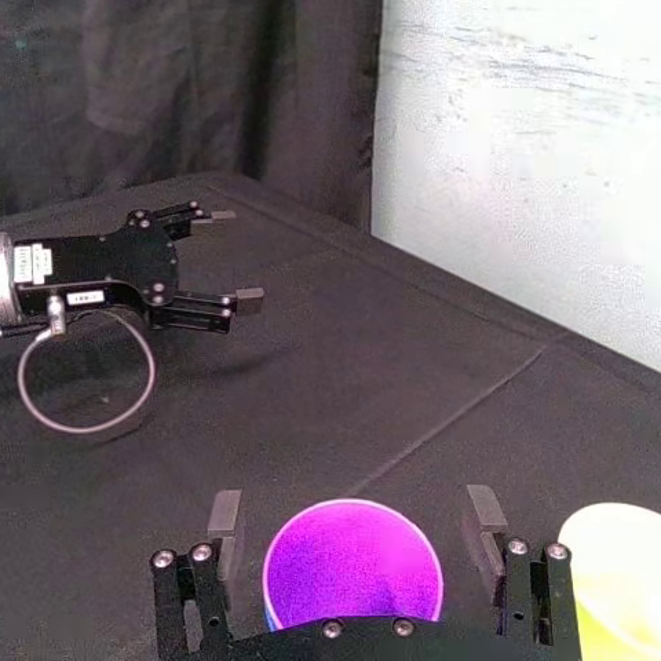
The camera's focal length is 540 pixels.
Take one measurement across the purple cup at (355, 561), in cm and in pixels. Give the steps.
Physical size ≈ 6.6 cm
Edges: (263, 567), (436, 556)
Apparent size = √((436 − 263)² + (567 − 556)²) = 173 px
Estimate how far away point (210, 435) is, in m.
0.374
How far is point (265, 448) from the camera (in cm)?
36.6
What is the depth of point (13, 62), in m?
0.623
